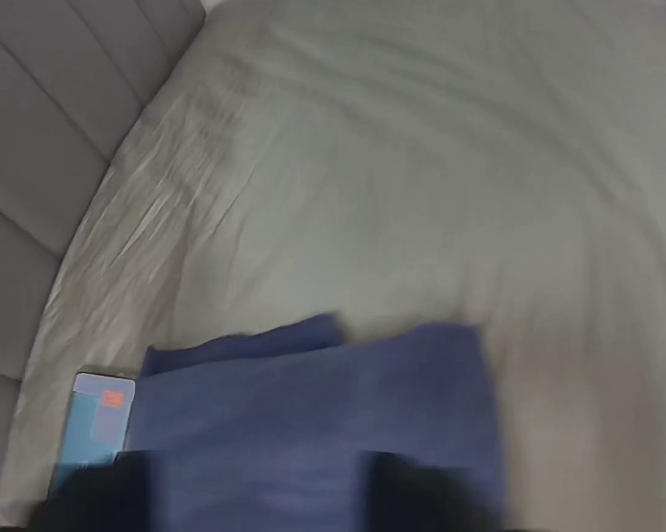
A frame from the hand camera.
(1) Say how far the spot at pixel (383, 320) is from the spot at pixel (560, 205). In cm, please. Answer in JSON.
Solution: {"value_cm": 18.6}
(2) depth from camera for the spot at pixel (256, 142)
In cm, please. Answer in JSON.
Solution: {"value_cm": 35.9}
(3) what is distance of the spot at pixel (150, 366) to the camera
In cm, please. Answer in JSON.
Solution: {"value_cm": 24.2}
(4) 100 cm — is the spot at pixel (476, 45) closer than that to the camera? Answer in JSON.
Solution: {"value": true}
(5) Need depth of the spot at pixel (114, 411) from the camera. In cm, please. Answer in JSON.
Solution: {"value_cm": 22.7}
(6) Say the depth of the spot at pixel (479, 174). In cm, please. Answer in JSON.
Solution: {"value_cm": 28.6}
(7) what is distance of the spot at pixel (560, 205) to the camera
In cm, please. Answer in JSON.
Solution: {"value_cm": 25.9}
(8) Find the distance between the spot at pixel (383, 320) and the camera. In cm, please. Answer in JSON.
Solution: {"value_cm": 23.8}
